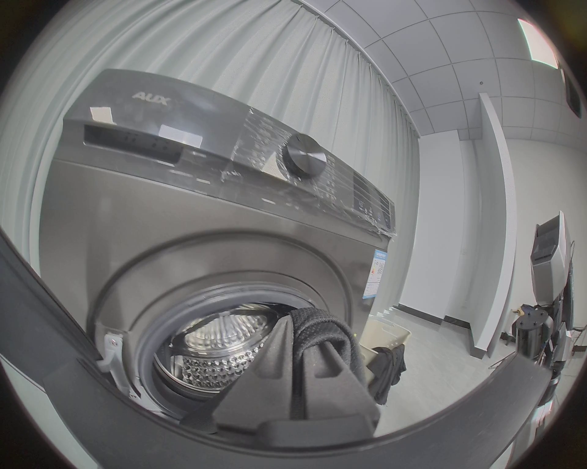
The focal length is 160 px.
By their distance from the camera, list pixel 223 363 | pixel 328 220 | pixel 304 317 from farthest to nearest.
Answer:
1. pixel 223 363
2. pixel 328 220
3. pixel 304 317

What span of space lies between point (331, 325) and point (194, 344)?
55.8 centimetres

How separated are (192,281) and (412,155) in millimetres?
2807

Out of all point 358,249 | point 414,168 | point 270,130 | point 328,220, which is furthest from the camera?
point 414,168

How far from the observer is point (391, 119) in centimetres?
145.2

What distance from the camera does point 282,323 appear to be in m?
0.078

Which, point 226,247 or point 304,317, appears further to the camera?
point 226,247

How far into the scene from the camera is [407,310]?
1.874 meters

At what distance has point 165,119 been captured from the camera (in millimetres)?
107

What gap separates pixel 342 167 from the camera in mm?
250

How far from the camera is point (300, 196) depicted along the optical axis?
0.659 feet

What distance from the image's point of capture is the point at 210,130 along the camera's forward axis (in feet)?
0.439

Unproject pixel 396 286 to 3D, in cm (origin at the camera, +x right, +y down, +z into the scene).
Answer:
(141.2, 71.1, 187.0)

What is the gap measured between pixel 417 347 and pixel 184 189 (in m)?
1.840

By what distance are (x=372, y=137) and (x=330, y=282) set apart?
150.8 centimetres

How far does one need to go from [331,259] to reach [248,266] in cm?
13.3

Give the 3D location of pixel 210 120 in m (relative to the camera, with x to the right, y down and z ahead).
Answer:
(-0.087, -0.121, 0.134)

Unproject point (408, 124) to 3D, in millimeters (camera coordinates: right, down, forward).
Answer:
(1806, -1719, 1819)

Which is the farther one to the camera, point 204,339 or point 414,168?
point 414,168

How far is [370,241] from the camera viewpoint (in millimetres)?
305

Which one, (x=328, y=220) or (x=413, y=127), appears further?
(x=413, y=127)

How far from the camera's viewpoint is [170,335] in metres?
0.140

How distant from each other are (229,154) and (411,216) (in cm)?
242.2
